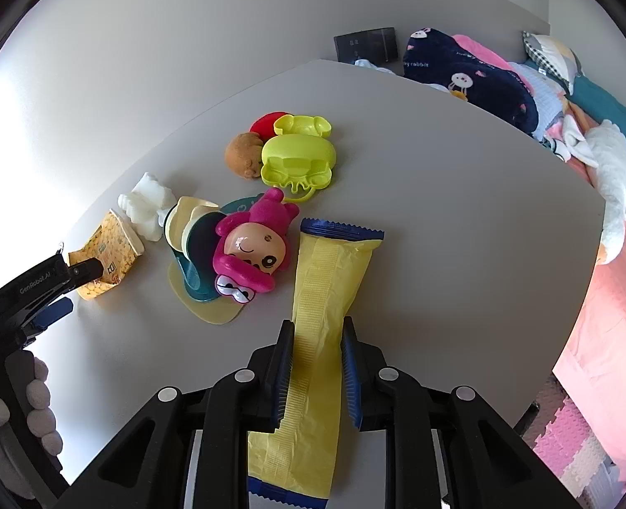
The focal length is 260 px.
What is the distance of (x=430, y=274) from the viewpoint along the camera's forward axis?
13.4 cm

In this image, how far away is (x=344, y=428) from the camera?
0.103 meters

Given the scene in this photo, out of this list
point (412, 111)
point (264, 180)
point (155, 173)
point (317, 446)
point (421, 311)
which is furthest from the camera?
point (155, 173)

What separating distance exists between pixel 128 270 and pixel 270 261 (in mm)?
139

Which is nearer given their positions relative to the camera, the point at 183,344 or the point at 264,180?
the point at 183,344

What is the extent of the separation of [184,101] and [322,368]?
404mm

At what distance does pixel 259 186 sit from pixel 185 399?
0.557ft

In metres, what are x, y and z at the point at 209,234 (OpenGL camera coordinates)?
(-0.057, 0.011, -0.132)

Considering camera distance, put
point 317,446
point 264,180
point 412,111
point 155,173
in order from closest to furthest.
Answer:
point 317,446 < point 264,180 < point 412,111 < point 155,173

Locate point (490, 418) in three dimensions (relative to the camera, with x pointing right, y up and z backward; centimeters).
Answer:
(5.0, -4.5, -4.7)

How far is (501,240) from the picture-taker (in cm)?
13.3

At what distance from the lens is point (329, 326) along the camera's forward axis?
4.21 inches

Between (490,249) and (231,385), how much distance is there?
0.514ft

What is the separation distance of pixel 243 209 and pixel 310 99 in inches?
7.12

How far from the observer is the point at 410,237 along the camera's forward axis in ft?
0.487

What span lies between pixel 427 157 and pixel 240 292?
0.172 m

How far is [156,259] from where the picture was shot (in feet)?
0.614

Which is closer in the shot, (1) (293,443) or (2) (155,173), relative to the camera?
(1) (293,443)

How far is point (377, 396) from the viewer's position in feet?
0.219

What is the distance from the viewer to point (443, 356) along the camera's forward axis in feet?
0.361

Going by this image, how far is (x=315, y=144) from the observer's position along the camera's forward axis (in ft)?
0.570

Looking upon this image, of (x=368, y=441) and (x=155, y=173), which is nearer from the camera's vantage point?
(x=368, y=441)

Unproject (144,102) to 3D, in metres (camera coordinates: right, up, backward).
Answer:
(-0.247, 0.225, -0.264)
